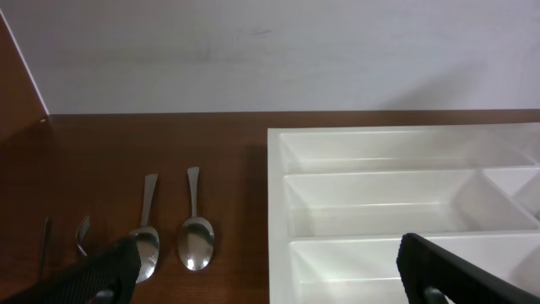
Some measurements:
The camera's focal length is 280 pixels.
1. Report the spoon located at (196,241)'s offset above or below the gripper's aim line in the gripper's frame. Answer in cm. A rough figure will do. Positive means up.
-14
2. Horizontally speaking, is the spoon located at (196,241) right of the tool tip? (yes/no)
no
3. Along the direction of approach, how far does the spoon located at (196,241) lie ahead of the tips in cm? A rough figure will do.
15
